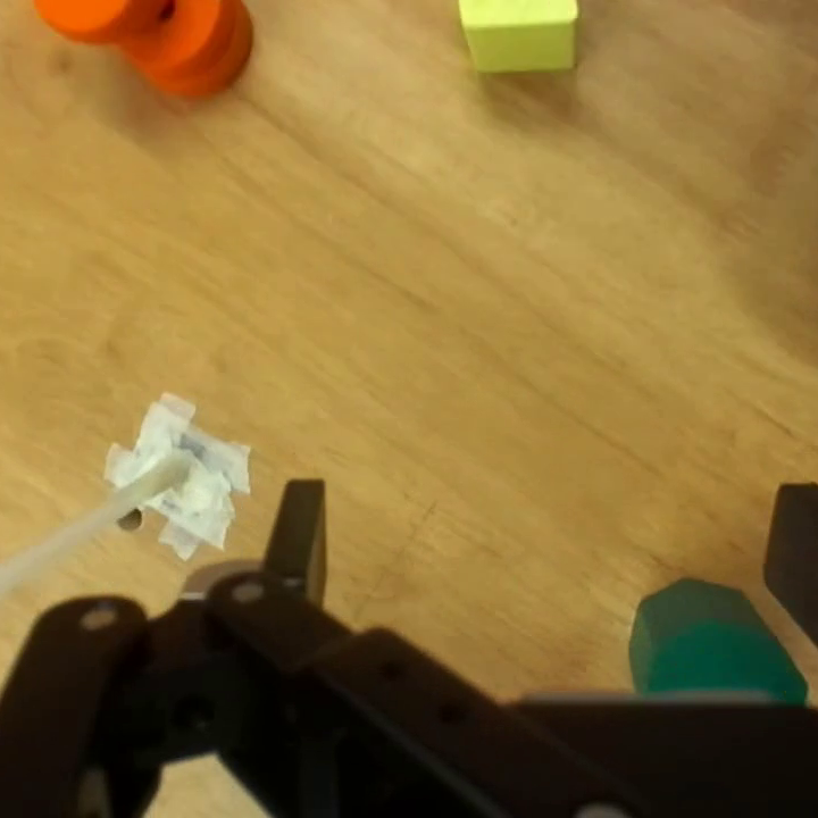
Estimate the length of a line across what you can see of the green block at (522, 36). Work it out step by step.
Actual span ≈ 2.8 cm
Edges: (466, 36), (575, 36)
Apparent span = 575 − 466 = 109 px
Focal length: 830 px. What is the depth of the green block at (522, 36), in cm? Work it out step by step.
Distance = focal length × actual span ÷ apparent span = 830 × 2.8 ÷ 109 = 21.3 cm
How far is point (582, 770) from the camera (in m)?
0.075
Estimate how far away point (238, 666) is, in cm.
11.2
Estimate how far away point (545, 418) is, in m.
0.245
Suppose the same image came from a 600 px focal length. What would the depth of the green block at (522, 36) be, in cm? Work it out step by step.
Distance = focal length × actual span ÷ apparent span = 600 × 2.8 ÷ 109 = 15.4 cm
